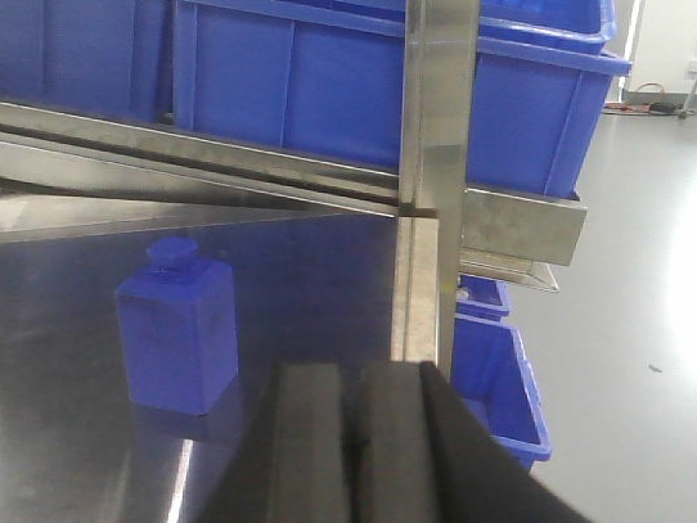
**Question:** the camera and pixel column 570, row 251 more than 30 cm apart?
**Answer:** Yes.

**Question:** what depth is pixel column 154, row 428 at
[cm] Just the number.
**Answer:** 33.0

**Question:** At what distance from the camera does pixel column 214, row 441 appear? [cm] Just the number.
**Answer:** 32.3

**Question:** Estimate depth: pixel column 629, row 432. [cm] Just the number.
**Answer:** 149.5

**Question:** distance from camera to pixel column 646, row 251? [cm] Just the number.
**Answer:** 240.5

